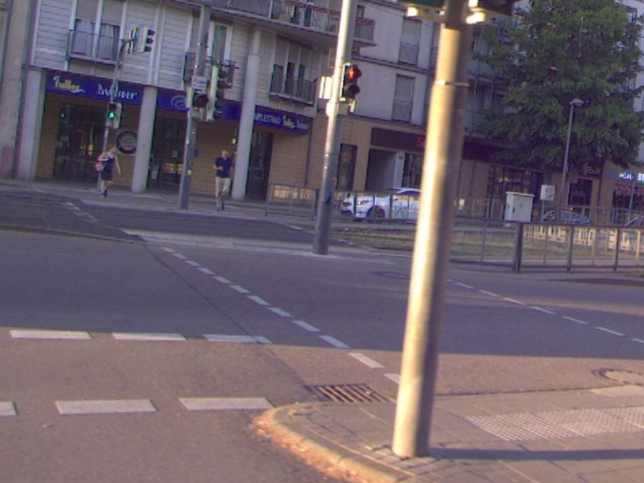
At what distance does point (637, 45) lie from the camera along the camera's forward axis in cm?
3901

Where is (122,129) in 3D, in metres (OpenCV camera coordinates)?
(-6.75, -3.87, 32.92)

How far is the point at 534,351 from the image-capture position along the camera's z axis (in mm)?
8595

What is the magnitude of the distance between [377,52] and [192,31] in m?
10.3

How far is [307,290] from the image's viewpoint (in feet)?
37.7

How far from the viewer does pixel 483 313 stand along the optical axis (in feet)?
35.9

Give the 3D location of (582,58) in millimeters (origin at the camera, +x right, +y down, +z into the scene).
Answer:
(14472, -9901, 46436)

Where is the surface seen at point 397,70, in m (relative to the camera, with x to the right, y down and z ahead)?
(3.73, -8.08, 42.46)

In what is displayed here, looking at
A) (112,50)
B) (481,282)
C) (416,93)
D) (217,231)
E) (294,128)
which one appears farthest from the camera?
(416,93)

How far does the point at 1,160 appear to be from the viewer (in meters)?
33.0

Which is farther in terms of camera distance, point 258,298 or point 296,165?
point 296,165

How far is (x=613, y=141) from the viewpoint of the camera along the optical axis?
36565mm

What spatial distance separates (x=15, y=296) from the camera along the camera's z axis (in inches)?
354

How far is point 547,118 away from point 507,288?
24817 mm

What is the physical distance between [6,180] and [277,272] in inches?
886

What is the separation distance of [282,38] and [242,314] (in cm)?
2962

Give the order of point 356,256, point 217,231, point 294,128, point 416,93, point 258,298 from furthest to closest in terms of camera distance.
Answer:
1. point 416,93
2. point 294,128
3. point 217,231
4. point 356,256
5. point 258,298

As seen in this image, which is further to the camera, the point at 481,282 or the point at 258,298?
the point at 481,282

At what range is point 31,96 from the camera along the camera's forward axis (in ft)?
109

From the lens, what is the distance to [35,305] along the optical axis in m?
8.70

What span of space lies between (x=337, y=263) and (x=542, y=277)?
402 cm

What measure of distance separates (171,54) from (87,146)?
5951 mm

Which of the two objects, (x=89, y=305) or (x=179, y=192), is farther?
(x=179, y=192)
